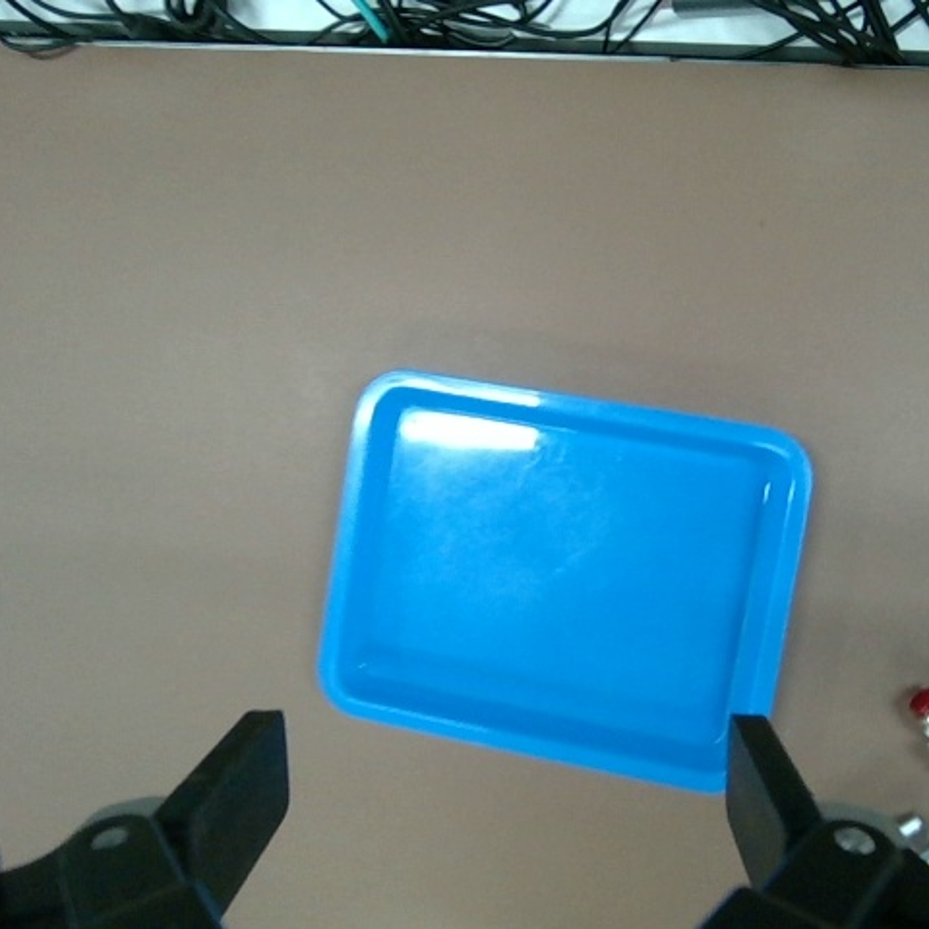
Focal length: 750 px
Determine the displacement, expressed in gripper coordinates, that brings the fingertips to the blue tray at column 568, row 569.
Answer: 20mm right; 47mm down; 402mm forward
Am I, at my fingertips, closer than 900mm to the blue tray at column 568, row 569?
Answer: yes
